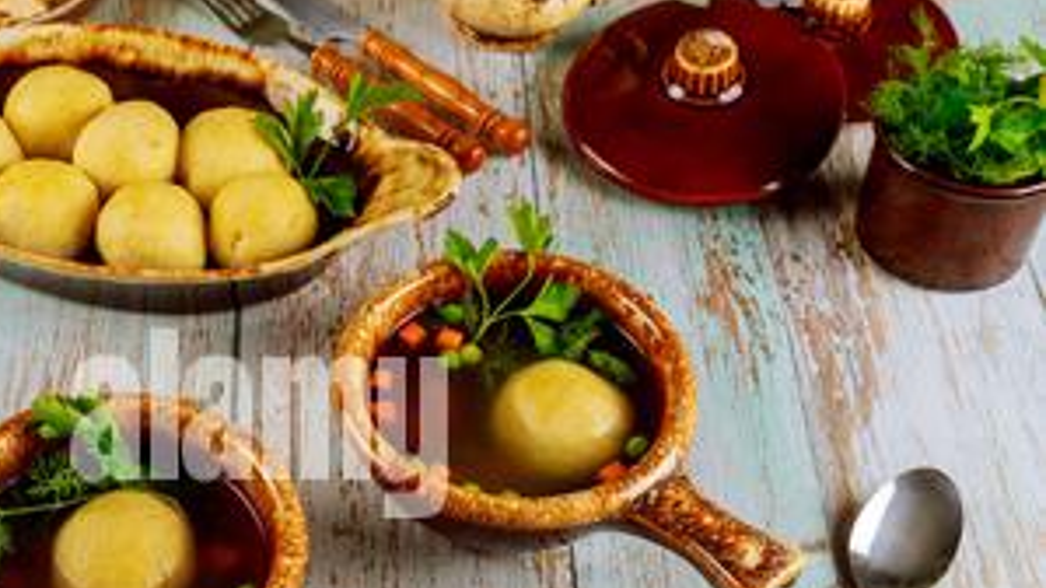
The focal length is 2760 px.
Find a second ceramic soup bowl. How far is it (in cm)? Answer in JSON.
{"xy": [596, 505], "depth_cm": 106.6}
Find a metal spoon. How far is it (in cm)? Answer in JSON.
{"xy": [876, 579], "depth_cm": 112.5}
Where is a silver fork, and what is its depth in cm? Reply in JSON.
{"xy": [320, 57], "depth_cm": 133.0}
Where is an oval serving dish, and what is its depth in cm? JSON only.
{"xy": [131, 54], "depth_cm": 127.3}
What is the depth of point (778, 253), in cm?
127.1
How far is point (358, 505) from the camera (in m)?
1.170
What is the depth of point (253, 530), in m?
1.080
